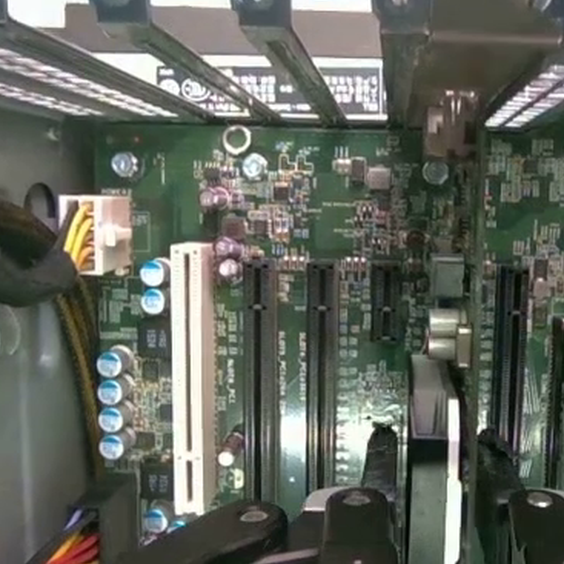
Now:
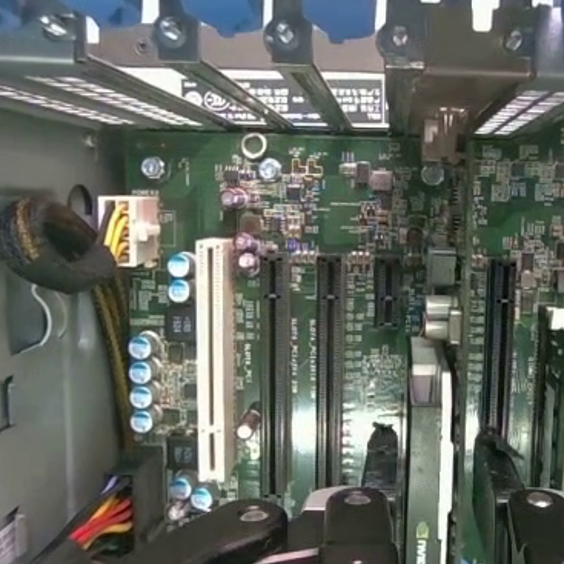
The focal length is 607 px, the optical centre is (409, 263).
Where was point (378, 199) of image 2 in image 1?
[375, 199]
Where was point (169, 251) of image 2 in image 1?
[143, 257]
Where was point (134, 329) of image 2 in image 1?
[104, 344]
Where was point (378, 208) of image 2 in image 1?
[375, 209]
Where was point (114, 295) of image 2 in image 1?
[80, 306]
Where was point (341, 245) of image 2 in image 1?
[334, 250]
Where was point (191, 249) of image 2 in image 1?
[166, 255]
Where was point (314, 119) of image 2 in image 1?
[304, 110]
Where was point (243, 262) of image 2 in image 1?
[224, 269]
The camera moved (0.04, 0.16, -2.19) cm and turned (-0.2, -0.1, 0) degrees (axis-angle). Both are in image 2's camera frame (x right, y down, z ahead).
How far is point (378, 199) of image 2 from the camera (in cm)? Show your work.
Match in image 1: (375, 199)
Lens distortion: small
Corrected for the turn = (375, 199) rotated by (0.2, 0.1, 0) degrees = (376, 197)
Parallax in x = 376 - 378 = -2 px, too small to triangulate
Estimated depth: about 21.8 cm
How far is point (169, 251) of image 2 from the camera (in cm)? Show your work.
Match in image 1: (143, 257)
Lens distortion: small
Corrected for the turn = (143, 257) rotated by (0.2, 0.1, 0) degrees = (144, 255)
Parallax in x = 144 - 169 = -25 px
Pixels from centre = 144 - 409 = -265 px
Depth = (focal length * move right - pixels from centre * move ahead) / parallax = (607 * 0.04 - (-265) * (-2.19)) / (-25) = (24.28 - 580.35) / (-25) = -556.07 / (-25) = 22.2 cm
